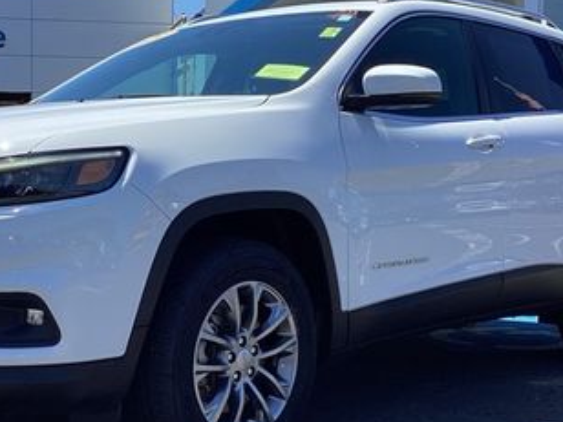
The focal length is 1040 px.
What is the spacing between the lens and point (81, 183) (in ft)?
11.2

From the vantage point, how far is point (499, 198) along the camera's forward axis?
5135mm

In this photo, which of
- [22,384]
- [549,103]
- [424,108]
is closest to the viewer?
[22,384]

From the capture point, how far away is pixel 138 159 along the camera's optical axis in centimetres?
355

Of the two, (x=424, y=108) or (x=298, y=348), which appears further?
(x=424, y=108)

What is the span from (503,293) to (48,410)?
2.62 metres

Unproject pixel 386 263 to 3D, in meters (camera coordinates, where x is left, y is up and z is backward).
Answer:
(-0.44, -0.23, -4.48)

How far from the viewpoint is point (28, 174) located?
338 cm

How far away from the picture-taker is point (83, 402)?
3.43 metres

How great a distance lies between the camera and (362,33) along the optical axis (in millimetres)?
4642

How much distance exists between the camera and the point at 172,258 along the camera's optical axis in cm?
369

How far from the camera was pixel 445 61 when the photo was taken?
5.19 metres

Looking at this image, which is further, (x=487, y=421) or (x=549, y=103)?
(x=549, y=103)

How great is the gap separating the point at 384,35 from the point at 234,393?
1823mm

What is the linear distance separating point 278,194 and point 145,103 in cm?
71

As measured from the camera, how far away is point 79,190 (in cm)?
340

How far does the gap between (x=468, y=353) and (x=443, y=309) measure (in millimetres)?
1840

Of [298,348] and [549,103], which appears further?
[549,103]

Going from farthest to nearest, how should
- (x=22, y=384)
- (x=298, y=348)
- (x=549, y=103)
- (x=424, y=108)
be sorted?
(x=549, y=103) → (x=424, y=108) → (x=298, y=348) → (x=22, y=384)

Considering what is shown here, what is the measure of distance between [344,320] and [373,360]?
2.06 meters

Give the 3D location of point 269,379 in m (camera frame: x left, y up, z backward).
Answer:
(0.05, -0.65, -4.04)

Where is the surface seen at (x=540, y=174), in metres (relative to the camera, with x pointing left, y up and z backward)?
(-1.30, 0.19, -5.43)

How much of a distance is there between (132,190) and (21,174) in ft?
1.24
